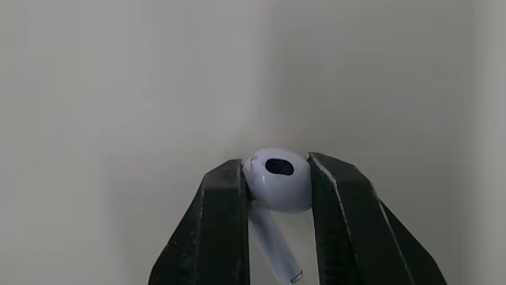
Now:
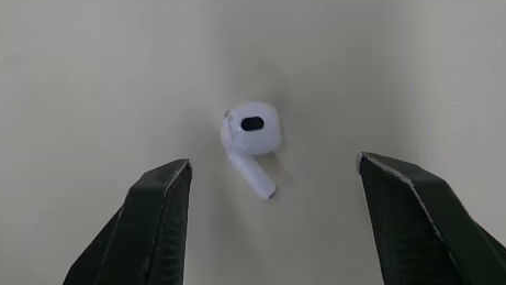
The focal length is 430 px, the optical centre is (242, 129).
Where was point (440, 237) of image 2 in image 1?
on the gripper
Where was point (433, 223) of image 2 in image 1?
on the gripper
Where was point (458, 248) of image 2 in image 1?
on the gripper
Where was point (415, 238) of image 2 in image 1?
on the gripper
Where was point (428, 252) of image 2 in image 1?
on the gripper
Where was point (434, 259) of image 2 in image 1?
on the gripper
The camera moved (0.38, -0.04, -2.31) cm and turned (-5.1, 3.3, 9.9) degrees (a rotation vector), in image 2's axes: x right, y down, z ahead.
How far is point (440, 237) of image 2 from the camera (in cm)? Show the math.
Same point in image 1: it moves with the camera, so can't triangulate
Depth ≈ 6.4 cm
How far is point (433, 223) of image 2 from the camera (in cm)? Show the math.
Same point in image 1: it moves with the camera, so can't triangulate
Depth ≈ 6.6 cm
